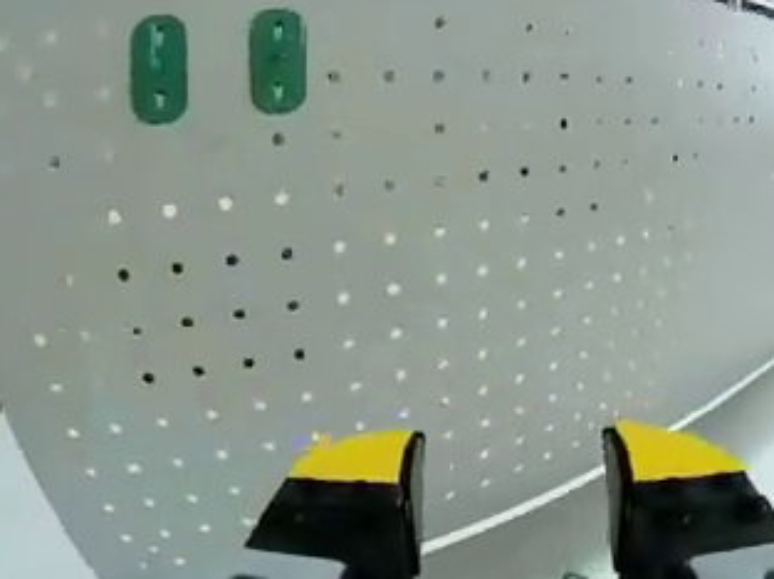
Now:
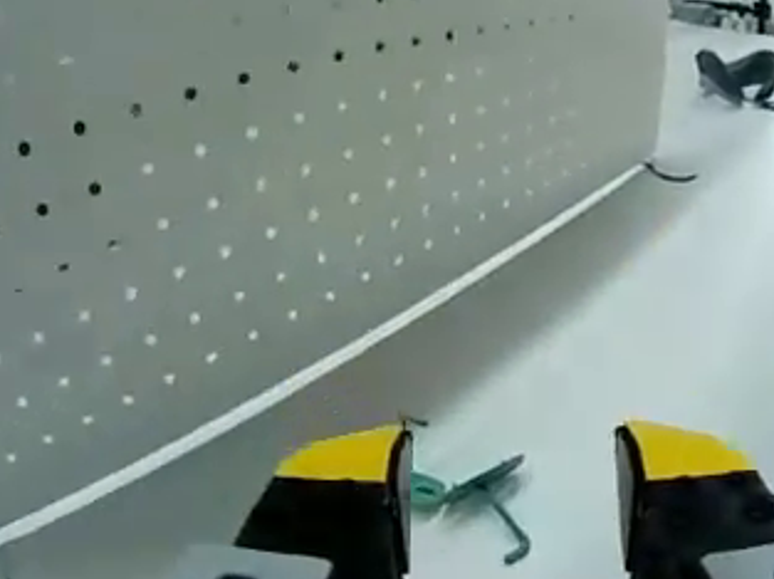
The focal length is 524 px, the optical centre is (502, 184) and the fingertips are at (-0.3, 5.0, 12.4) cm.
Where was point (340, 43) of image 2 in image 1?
[521, 244]
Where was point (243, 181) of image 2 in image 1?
[428, 360]
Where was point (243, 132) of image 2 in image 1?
[434, 321]
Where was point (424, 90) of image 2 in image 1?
[590, 286]
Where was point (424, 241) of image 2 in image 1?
[575, 416]
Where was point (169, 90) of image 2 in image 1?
[376, 286]
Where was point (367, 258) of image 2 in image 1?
[525, 426]
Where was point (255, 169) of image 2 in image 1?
[440, 351]
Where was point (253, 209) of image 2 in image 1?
[432, 382]
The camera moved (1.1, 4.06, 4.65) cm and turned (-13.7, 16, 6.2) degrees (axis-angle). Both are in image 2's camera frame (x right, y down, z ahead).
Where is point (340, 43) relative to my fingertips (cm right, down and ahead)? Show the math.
In image 1: (521, 244)
Lens distortion: too large to triangulate
Estimated depth ~ 24.2 cm
Right of the camera ~ -8.0 cm
Down from the camera ~ -6.9 cm
From the fingertips = (right, down, depth) - fingertips = (-8.0, -6.9, 24.2) - (-0.3, 5.0, 12.4) = (-7.7, -11.9, 11.8) cm
Between the fingers? no
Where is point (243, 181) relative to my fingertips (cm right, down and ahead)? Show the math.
In image 1: (428, 360)
Lens distortion: too large to triangulate
Estimated depth ~ 22.1 cm
Right of the camera ~ -12.0 cm
Down from the camera ~ -0.1 cm
From the fingertips = (right, down, depth) - fingertips = (-12.0, -0.1, 22.1) - (-0.3, 5.0, 12.4) = (-11.7, -5.1, 9.7) cm
Between the fingers? no
